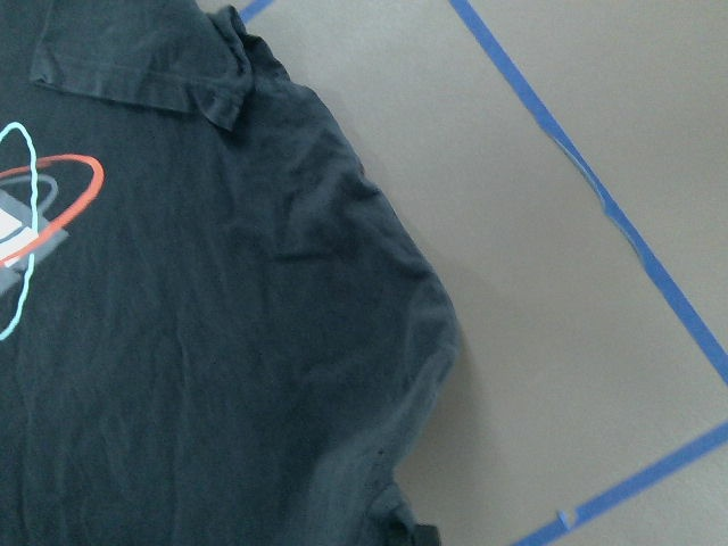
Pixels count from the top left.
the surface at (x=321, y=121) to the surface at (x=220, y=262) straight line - 0.120 m
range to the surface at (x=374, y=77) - 0.358 m
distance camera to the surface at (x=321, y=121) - 0.360 m
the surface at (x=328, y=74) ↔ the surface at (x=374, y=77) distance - 0.033 m
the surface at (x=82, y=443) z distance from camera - 0.375 m
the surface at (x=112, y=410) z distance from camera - 0.373 m
